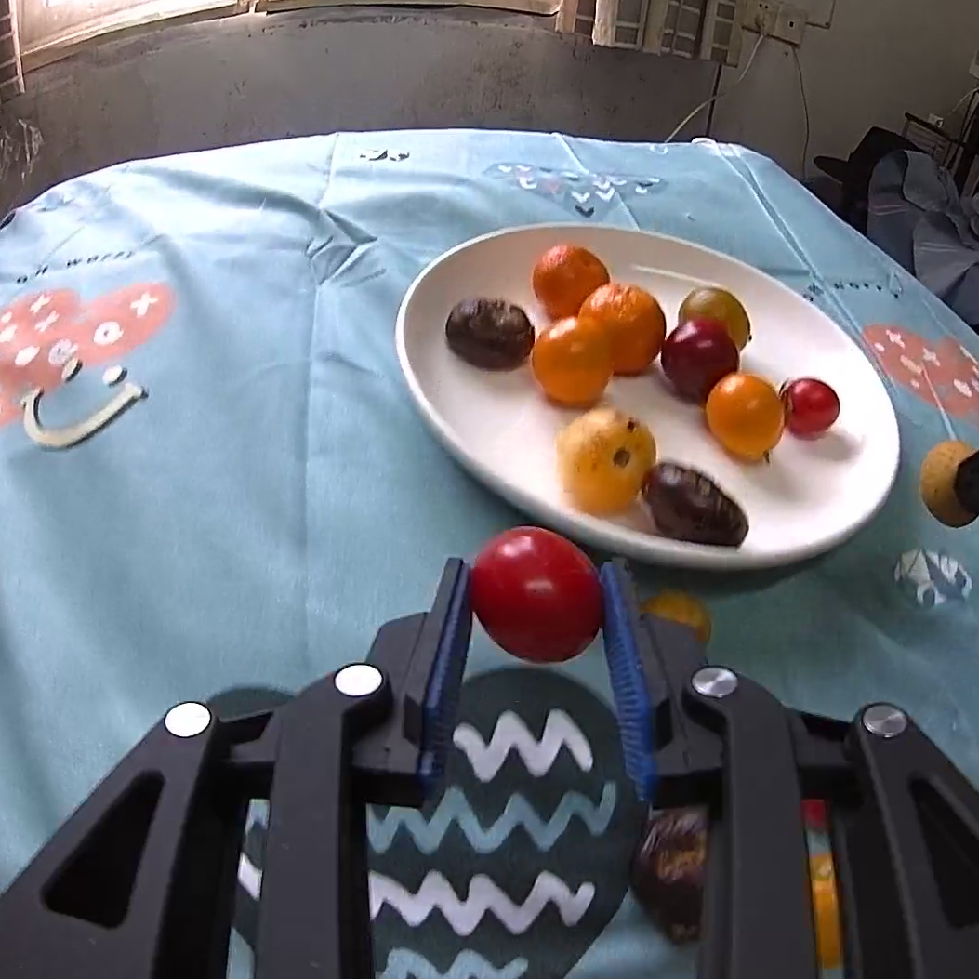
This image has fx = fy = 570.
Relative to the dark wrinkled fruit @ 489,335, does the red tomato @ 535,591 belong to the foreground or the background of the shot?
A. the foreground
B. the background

A

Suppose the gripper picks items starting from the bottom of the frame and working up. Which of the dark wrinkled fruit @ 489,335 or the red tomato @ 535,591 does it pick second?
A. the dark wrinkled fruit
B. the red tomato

A

